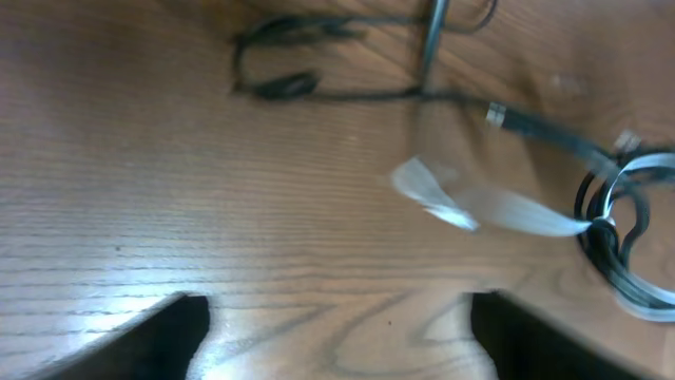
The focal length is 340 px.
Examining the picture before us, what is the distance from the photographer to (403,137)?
0.922 ft

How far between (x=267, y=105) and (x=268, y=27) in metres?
0.048

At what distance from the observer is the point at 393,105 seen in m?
0.272

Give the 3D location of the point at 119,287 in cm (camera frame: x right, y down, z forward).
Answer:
(-12.2, 5.4, 18.7)

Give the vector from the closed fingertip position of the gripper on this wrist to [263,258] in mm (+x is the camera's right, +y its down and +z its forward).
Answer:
(-51, 11, 134)

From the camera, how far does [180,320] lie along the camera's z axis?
8.0cm

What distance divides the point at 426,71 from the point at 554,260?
310 mm

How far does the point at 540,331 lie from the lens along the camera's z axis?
0.065 m

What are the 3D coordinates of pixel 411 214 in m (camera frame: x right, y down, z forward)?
(0.061, 0.021, 0.295)

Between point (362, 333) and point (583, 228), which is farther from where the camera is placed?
point (583, 228)

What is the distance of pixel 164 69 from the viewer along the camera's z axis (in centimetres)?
18.7

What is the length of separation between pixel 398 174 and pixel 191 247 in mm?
164

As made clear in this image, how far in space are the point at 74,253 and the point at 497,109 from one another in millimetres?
356

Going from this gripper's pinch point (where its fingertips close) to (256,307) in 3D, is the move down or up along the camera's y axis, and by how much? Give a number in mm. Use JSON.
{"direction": "down", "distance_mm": 45}

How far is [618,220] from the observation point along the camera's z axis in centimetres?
51.7

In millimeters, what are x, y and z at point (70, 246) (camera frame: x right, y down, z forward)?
(-139, 29, 174)

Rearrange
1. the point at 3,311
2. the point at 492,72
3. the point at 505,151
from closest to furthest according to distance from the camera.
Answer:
the point at 3,311 < the point at 492,72 < the point at 505,151

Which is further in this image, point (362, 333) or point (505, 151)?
point (505, 151)

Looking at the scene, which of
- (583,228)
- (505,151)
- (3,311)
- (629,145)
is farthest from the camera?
(629,145)

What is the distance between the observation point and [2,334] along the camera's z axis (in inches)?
6.48

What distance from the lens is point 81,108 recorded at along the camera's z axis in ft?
0.559

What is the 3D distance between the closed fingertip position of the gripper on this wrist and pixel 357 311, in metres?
0.192

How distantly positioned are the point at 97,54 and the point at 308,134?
12.4cm

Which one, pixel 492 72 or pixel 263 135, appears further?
pixel 492 72

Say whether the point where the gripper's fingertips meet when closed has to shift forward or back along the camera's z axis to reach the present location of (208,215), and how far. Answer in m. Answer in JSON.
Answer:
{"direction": "forward", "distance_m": 0.113}

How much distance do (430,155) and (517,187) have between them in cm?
13.8

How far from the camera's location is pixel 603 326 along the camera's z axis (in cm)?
53.0
